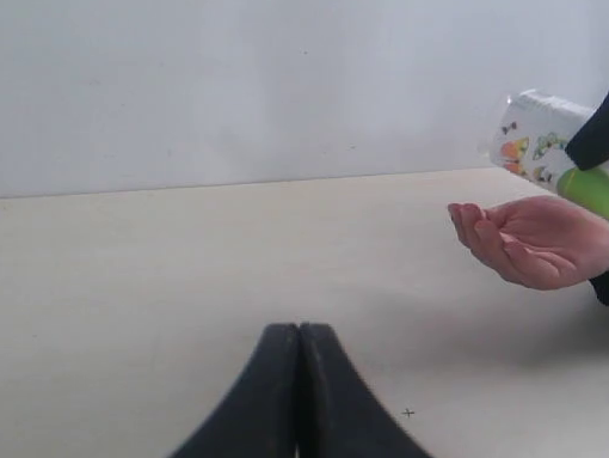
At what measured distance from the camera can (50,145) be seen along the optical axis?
595 mm

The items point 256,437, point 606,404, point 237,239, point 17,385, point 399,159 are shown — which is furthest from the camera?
point 399,159

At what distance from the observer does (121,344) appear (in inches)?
17.49

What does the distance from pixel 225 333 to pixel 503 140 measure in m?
0.26

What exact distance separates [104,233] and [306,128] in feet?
0.89

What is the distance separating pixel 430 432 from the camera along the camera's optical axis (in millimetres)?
415

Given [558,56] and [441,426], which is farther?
[558,56]

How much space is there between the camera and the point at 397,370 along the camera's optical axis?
0.47m

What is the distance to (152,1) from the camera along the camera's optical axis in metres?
0.56

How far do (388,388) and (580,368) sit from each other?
17.7 cm

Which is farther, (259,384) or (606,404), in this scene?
(606,404)

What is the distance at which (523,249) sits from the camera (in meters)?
0.42

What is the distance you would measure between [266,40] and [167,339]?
340 mm

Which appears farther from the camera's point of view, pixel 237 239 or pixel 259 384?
pixel 237 239

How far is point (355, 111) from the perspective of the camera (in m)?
0.73

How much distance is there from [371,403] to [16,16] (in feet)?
1.80

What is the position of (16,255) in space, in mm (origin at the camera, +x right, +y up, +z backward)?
(-256, -23, -524)

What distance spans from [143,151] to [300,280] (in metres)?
0.23

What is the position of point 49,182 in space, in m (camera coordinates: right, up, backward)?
(-0.268, 0.049, -0.616)

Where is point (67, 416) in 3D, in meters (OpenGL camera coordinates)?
(-0.151, -0.119, -0.380)

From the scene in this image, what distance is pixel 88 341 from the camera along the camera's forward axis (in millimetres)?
442

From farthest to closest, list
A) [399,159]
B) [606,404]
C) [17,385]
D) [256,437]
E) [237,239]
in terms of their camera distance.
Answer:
[399,159] > [237,239] > [606,404] > [17,385] > [256,437]

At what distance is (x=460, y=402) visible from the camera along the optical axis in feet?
1.46
